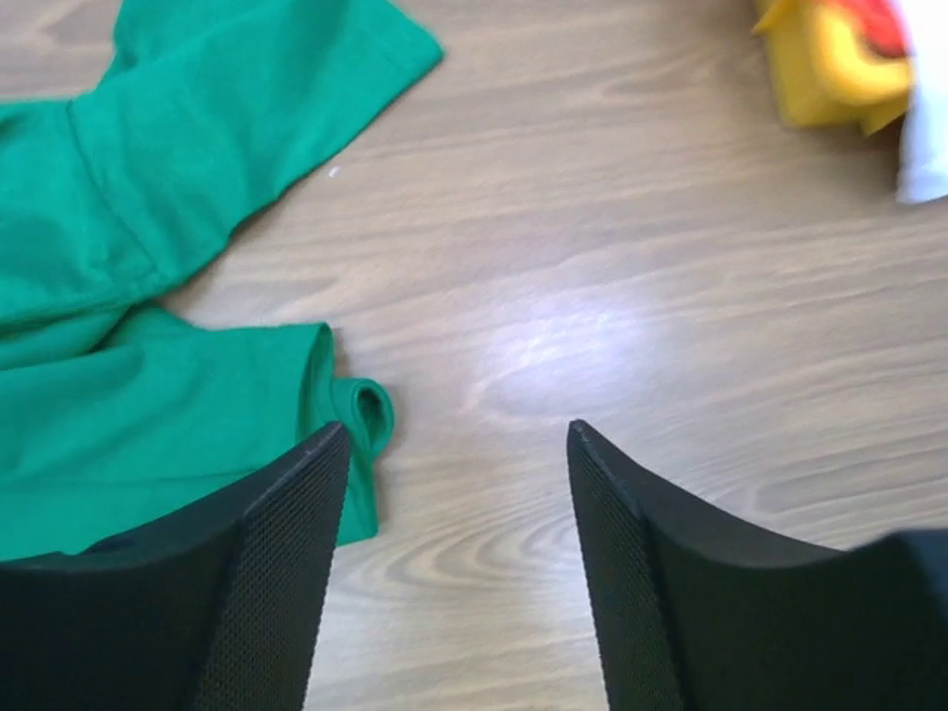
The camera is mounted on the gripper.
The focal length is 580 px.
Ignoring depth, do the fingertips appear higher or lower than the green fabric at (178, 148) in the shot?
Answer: The fingertips are lower in the shot.
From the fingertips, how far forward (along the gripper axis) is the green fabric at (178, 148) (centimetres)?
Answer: Roughly 15.2 cm ahead of the tips.
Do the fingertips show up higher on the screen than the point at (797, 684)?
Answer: Yes.
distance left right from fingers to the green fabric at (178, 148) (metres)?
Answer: Should be 0.123 m left.
